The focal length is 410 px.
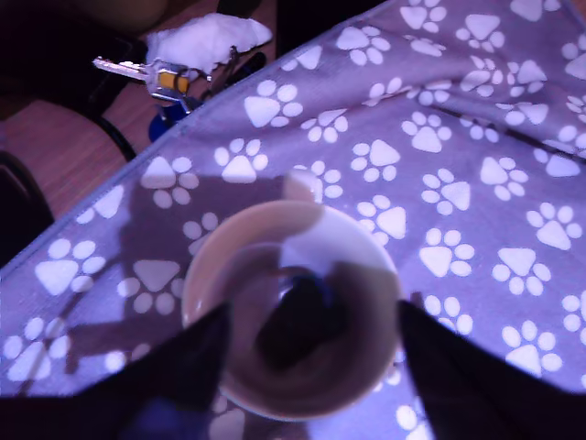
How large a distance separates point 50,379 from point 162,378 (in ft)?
0.50

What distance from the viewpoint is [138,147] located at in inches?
10.47

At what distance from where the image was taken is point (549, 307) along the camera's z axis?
0.24m

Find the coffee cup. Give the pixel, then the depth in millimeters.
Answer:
[198,285], 156 millimeters

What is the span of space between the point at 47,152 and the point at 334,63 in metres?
0.19

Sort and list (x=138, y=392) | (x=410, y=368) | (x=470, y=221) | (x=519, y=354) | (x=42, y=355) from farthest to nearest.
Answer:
(x=470, y=221), (x=519, y=354), (x=42, y=355), (x=410, y=368), (x=138, y=392)

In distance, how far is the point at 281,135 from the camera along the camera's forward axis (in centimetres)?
26.4

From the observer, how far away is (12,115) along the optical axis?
26.7 cm

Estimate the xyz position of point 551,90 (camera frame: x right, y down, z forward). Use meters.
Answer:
(0.176, -0.092, 0.285)

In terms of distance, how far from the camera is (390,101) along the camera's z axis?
0.29 metres

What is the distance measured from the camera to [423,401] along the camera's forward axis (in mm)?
108

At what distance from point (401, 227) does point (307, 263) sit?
7.7 centimetres

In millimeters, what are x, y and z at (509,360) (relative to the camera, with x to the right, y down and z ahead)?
(117, 75, 227)

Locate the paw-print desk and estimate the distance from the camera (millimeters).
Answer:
(476, 182), 270 millimeters

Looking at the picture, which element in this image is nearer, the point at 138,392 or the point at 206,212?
the point at 138,392

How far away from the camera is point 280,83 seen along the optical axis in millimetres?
241

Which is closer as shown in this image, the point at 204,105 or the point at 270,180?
the point at 204,105

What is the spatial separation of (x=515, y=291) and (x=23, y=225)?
0.28 m

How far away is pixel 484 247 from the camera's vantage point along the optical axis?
0.25 m
